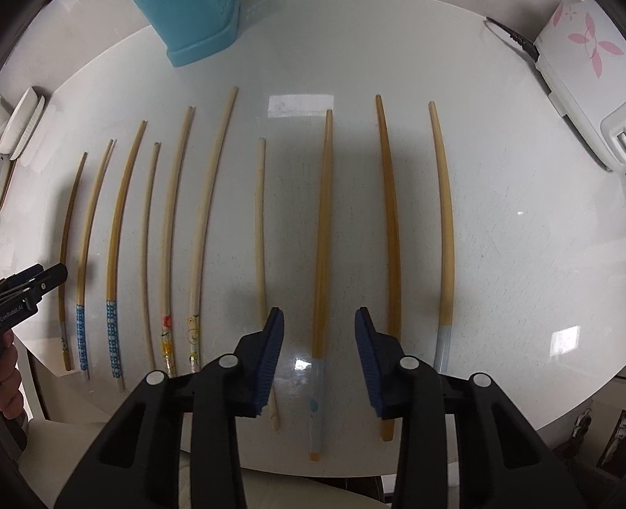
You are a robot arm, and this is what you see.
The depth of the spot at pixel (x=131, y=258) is 0.17m.
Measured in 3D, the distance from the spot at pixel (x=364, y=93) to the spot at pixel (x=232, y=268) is 0.18m.
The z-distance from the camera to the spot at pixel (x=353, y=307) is 0.16m.
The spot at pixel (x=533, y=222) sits 0.16m from the camera.
